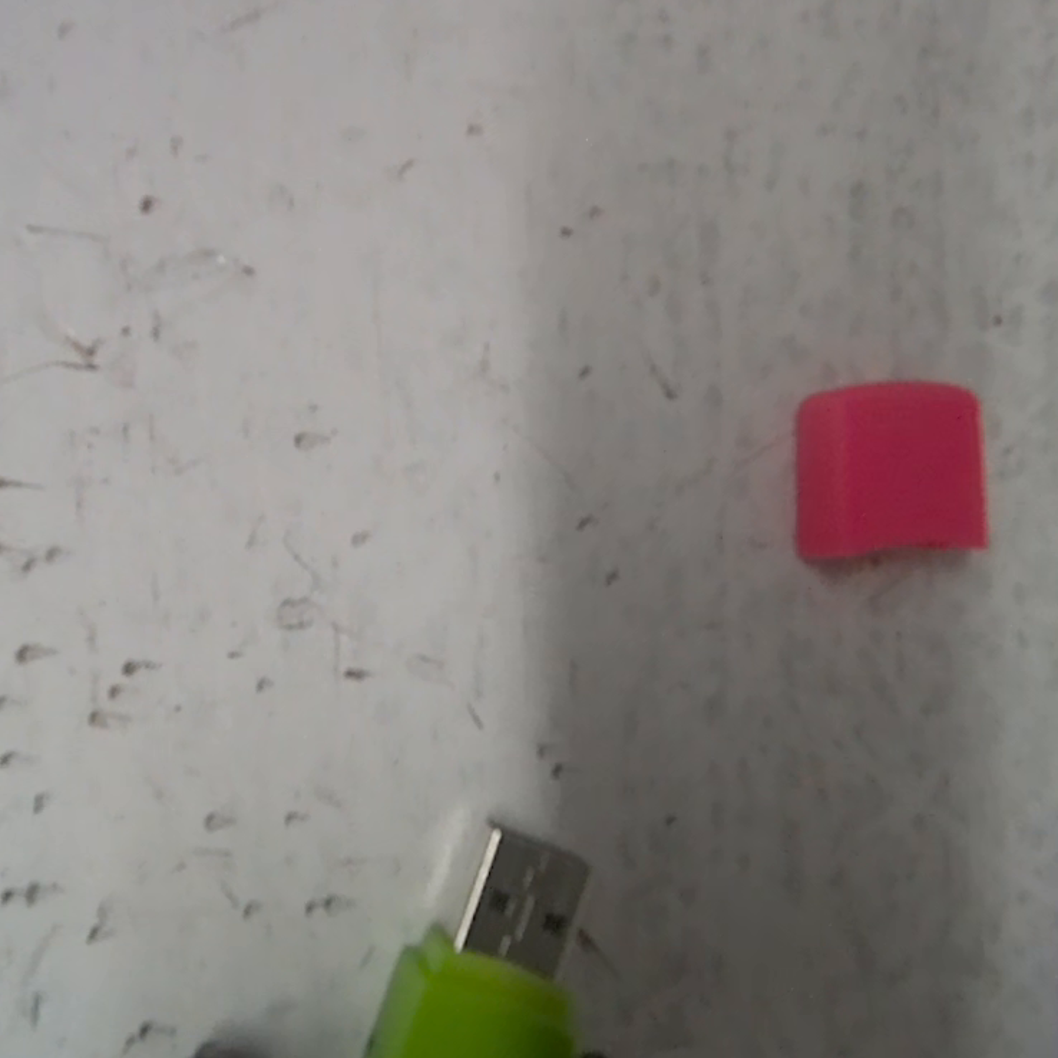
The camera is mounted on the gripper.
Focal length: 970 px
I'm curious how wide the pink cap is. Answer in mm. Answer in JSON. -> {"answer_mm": 20}
